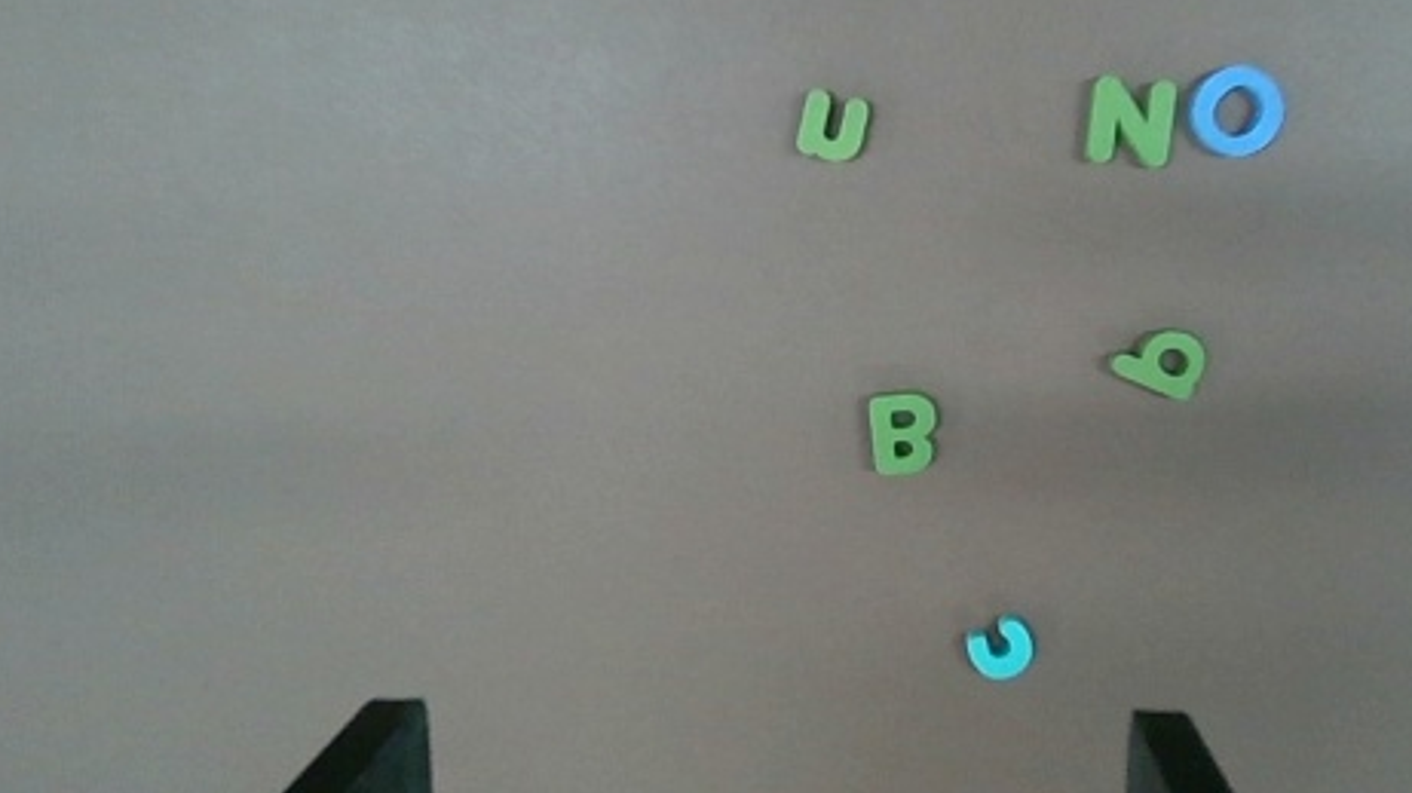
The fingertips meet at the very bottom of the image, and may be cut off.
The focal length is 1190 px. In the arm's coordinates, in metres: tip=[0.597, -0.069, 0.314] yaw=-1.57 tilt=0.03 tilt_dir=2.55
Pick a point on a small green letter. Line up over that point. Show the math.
Small green letter: pixel (902, 420)
Going straight down, the gripper lands at: (843, 389)
Error right in the image ≈ 0.023 m
Error up in the image ≈ -0.013 m
Image right, in the arm's axes = (cos(yaw), sin(yaw)) = (cos(-1.57), sin(-1.57)) = (0.001, -1.000)
Image up, in the arm's axes = (-sin(yaw), cos(yaw)) = (1.000, 0.001)
Move = error right × image right + error up × image up = 0.023 × (0.001, -1.000) + (-0.013) × (1.000, 0.001) = (-0.013, -0.023) m
New position = tip + move = (0.597, -0.069) + (-0.013, -0.023) = (0.584, -0.092) m
Distance to move = √((-0.013)² + (-0.023)²) = 0.026 m
Lined up before moving (within 0.02 m)? 0.026 ≥ 0.02, so no
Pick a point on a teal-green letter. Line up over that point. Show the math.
Teal-green letter: pixel (822, 139)
Going straight down, the gripper lands at: (843, 389)
Error right in the image ≈ -0.005 m
Error up in the image ≈ 0.097 m
Image right, in the arm's axes = (cos(yaw), sin(yaw)) = (cos(-1.57), sin(-1.57)) = (0.001, -1.000)
Image up, in the arm's axes = (-sin(yaw), cos(yaw)) = (1.000, 0.001)
Move = error right × image right + error up × image up = -0.005 × (0.001, -1.000) + 0.097 × (1.000, 0.001) = (0.097, 0.005) m
New position = tip + move = (0.597, -0.069) + (0.097, 0.005) = (0.694, -0.064) m
Distance to move = √(0.097² + 0.005²) = 0.097 m
Lined up before moving (within 0.02 m)? 0.097 ≥ 0.02, so no
